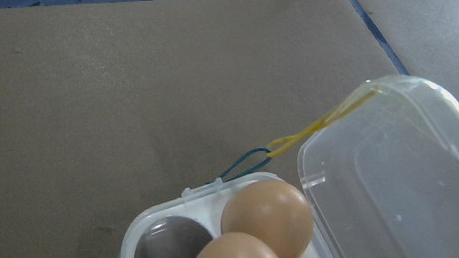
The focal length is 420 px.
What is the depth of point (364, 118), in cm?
18.6
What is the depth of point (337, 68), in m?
0.356
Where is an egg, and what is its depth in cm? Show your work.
Location: (270, 211)
Edge pixels: (233, 196), (311, 237)
Span in the image = √((311 - 233)² + (237 - 196)²) = 88 px
Physical span ≈ 4.2 cm
Depth = focal length × physical span / span in the image = 420 × 4.2 / 88 = 20.0 cm
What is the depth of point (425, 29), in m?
0.437
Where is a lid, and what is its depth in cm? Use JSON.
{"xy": [397, 177], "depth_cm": 19.7}
